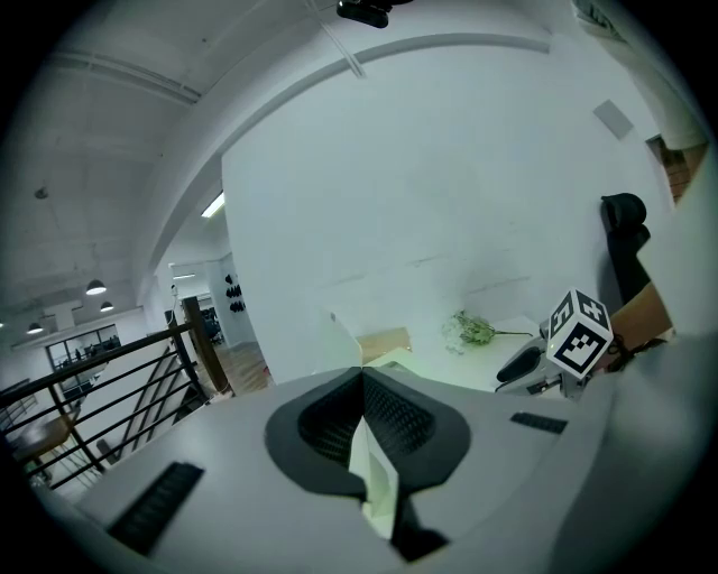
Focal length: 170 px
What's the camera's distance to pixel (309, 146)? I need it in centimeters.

67.1 cm.

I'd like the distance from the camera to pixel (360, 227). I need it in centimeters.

65.9 cm.

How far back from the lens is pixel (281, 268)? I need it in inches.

32.5 in.

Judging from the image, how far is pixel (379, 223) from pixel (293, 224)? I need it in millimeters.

422 mm.

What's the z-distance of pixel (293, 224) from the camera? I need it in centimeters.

76.2 cm.

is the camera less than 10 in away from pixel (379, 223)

No.

